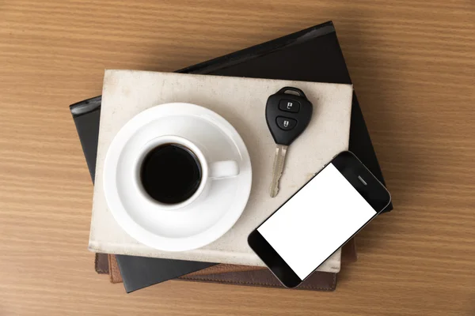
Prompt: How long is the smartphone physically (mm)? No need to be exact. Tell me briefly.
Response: The real-world length of the smartphone comes to approximately 116mm.

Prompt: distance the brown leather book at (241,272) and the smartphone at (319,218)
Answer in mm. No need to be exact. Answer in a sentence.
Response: The smartphone at (319,218) lies at a distance from the brown leather book at (241,272) of about 106mm.

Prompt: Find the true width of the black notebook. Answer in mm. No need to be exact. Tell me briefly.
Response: The estimated width of the black notebook is 207mm.

